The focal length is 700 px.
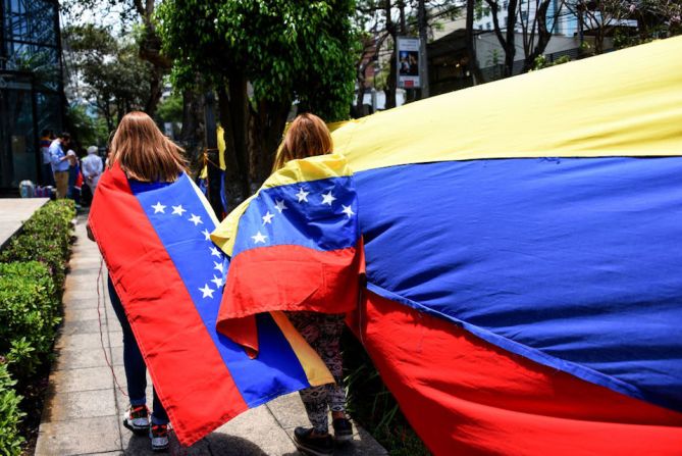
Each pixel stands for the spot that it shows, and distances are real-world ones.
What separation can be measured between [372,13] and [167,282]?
22.7 meters

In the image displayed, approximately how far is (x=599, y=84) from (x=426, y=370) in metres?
1.41

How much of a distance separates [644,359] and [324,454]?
202cm

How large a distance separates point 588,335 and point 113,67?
128 ft

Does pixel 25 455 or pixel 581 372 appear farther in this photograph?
pixel 25 455

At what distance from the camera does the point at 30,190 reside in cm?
1483

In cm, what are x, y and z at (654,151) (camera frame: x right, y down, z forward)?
(115, -28, 256)

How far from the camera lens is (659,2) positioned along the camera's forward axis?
8648 millimetres

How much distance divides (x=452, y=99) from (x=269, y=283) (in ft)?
4.80

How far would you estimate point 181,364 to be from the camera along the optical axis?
10.9ft

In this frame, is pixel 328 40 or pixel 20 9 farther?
pixel 20 9

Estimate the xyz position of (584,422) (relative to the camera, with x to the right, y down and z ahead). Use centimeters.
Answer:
(83, 66, 237)

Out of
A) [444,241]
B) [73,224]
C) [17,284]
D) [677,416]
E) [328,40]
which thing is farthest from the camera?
[73,224]

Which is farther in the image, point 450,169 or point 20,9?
point 20,9

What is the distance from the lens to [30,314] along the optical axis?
445cm

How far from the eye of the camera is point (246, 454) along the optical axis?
3.86 metres

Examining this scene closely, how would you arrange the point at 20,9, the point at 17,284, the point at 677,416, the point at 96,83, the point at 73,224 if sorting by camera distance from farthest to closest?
1. the point at 96,83
2. the point at 20,9
3. the point at 73,224
4. the point at 17,284
5. the point at 677,416

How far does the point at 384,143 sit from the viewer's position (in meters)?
4.03

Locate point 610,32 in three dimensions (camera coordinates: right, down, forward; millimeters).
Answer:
(5463, -3973, 14164)

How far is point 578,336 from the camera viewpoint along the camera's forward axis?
241 centimetres

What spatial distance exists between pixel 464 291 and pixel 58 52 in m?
21.0

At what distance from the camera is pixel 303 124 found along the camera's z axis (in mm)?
3764

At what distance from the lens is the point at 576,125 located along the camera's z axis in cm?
290
